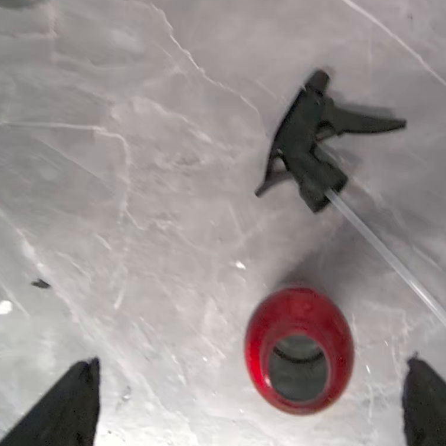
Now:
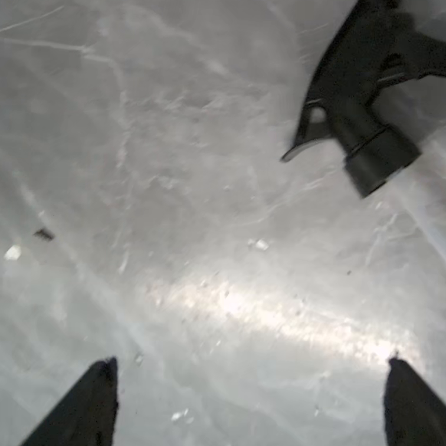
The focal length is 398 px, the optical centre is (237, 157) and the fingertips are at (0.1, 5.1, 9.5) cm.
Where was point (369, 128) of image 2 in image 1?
[313, 163]
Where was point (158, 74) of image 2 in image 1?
[158, 144]
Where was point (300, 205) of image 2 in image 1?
[268, 230]
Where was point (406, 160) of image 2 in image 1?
[337, 182]
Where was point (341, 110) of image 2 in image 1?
[294, 154]
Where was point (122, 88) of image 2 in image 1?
[128, 155]
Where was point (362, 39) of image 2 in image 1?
[304, 112]
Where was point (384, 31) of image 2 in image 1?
[317, 107]
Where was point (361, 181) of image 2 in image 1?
[311, 199]
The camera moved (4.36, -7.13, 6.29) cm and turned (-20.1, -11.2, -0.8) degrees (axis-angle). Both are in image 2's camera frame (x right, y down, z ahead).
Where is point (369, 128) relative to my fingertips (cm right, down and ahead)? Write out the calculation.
Same point in image 1: (313, 163)
Lens distortion: small
Corrected for the turn = (313, 163) rotated by (20.1, 11.2, 0.8) degrees = (407, 15)
Disparity in y = 15 - 128 = -113 px
Pixels from centre = 15 - 157 = -142 px
Depth = (focal length * move down - pixels from centre * move ahead) / disparity = (398 * (-7.13) - (-142) * 6.29) / (-113) = (-2837.74 - (-893.18)) / (-113) = -1944.56 / (-113) = 17.2 cm
Right of the camera = (x - centre x) * depth / focal length = (369 - 237) * 17.2 / 398 = 5.7 cm
Down from the camera = (y - centre y) * depth / focal length = (128 - 157) * 17.2 / 398 = -1.3 cm
Offset = (right, down, depth) - fingertips = (5.7, -1.3, 17.2) - (0.1, 5.1, 9.5) = (5.6, -6.4, 7.7) cm
Between the fingers? no
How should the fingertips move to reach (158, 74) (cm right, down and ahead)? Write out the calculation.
Same point in image 1: (158, 144)
Lens distortion: small
Corrected for the turn = (158, 144) rotated by (20.1, 11.2, 0.8) degrees = (236, -3)
Disparity in x = 236 - 158 = 78 px
Pixels from centre = 236 - 237 = -1 px
Depth = (focal length * move right - pixels from centre * move ahead) / disparity = (398 * 4.36 - (-1) * 6.29) / 78 = (1735.28 - (-6.29)) / 78 = 1741.57 / 78 = 22.3 cm
Right of the camera ~ -4.5 cm
Down from the camera ~ -4.4 cm
Offset = (right, down, depth) - fingertips = (-4.5, -4.4, 22.3) - (0.1, 5.1, 9.5) = (-4.6, -9.5, 12.8) cm
Between the fingers? no
